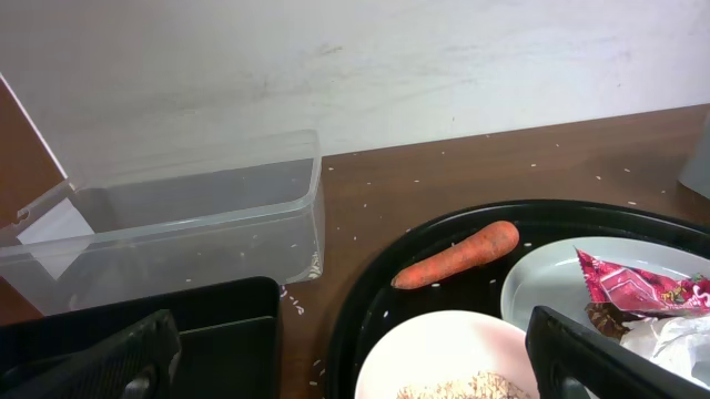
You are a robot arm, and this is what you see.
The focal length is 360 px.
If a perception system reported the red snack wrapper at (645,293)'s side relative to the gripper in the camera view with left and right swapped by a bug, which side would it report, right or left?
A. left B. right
A. left
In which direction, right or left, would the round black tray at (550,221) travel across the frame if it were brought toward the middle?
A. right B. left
B. left
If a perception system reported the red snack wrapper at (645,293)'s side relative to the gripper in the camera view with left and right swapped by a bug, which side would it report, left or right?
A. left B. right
A. left
